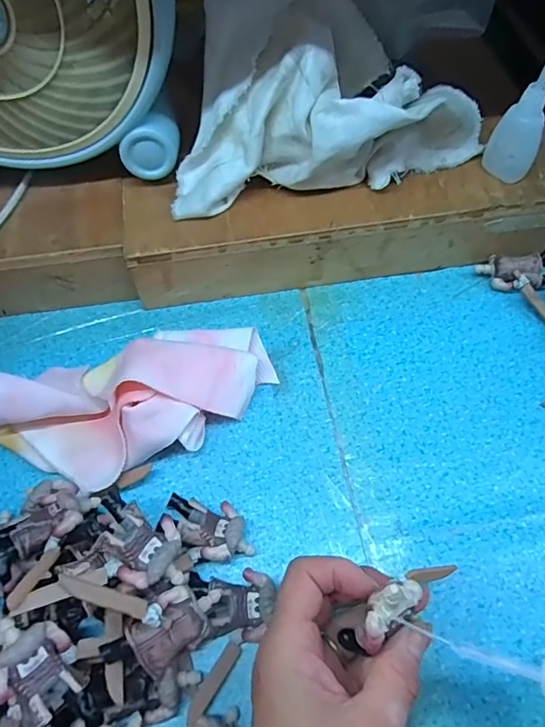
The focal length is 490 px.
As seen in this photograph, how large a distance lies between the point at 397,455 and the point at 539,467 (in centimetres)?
9.5

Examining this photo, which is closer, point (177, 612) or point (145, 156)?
point (177, 612)

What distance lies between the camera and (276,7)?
1.047 feet

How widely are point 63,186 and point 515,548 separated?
404 mm

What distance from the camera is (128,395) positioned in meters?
0.31

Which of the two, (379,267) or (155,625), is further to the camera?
(379,267)

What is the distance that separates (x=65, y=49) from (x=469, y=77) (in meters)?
0.33

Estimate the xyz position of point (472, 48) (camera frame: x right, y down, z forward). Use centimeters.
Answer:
(17.3, -27.2, 42.5)

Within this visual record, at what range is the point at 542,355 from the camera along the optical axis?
36.7 cm

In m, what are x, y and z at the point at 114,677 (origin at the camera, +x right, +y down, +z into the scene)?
(-0.079, 0.158, 0.248)

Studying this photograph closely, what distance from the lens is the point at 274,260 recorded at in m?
0.37

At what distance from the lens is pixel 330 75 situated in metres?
0.33

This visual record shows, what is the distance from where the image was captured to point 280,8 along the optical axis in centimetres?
31.9

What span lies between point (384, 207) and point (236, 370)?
0.16 m

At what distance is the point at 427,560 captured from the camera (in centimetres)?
30.0

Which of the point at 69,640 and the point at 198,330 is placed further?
the point at 198,330

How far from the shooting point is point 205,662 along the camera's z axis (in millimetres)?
276

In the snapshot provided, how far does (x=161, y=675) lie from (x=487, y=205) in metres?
0.36

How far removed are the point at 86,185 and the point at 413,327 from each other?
27.4 centimetres

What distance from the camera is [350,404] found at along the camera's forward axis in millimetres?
350

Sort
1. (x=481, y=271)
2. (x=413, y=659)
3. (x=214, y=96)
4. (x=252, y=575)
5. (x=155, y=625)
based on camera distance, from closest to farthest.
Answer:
1. (x=413, y=659)
2. (x=155, y=625)
3. (x=252, y=575)
4. (x=214, y=96)
5. (x=481, y=271)

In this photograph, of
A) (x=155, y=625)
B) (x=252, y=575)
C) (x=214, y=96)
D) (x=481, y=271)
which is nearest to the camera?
(x=155, y=625)

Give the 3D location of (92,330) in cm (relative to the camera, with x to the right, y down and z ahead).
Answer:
(-14.0, -2.6, 38.3)
